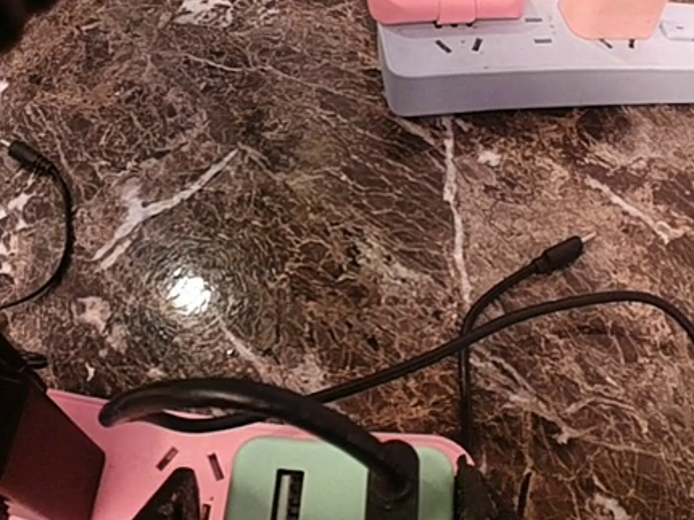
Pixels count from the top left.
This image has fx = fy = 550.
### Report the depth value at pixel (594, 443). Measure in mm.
Close to 164 mm.

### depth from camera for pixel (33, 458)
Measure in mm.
Maybe 97 mm.

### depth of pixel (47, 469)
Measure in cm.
Roughly 10.3 cm from the viewpoint.

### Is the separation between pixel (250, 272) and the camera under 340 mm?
Yep

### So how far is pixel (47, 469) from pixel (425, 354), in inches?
It's about 4.7 in.

